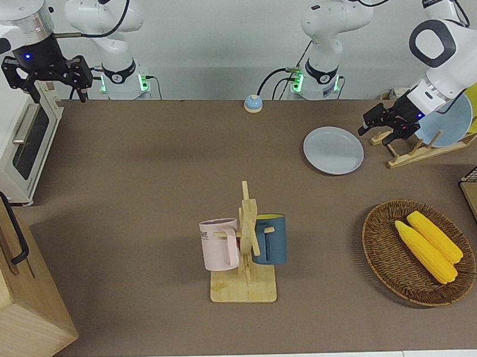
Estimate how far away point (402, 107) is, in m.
0.877
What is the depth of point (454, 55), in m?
0.772
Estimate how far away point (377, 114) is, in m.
0.899
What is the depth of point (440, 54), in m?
0.779
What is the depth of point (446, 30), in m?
0.773
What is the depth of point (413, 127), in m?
0.944
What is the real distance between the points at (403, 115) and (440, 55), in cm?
15.8
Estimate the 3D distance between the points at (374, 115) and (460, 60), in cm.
21.3
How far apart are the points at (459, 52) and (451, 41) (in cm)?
2.9
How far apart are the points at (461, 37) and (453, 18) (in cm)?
13.6
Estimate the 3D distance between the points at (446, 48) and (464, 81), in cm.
8.5
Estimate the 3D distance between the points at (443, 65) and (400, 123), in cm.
17.6
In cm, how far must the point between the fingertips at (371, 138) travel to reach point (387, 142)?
4.6
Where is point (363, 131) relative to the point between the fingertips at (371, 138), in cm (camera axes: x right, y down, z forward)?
-3.5, -1.5, -3.5
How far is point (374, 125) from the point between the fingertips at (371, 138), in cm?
6.7
